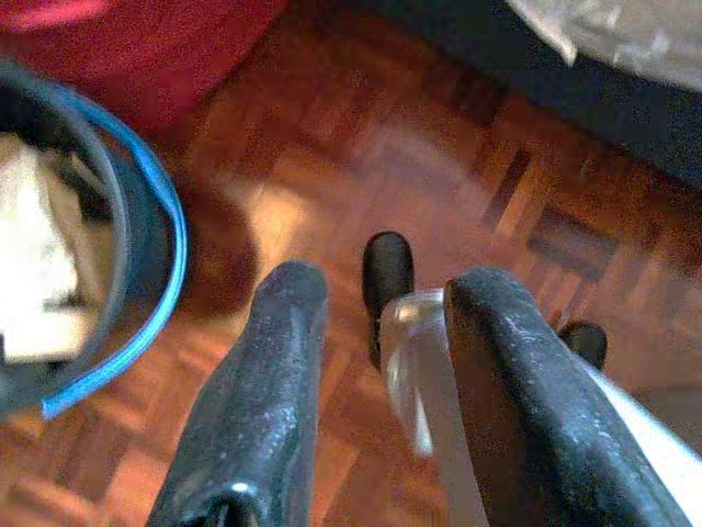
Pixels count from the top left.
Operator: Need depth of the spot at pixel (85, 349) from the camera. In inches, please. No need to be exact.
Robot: About 14 inches.
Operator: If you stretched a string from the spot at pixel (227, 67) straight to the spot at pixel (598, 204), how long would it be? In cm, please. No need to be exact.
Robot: Roughly 57 centimetres.
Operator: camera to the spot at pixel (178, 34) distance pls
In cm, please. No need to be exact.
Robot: 46 centimetres or so.
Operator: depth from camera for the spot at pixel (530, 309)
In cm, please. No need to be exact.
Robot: 8 centimetres, roughly.
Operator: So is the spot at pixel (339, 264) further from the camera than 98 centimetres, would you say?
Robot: No
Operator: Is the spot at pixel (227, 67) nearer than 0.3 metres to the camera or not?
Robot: No
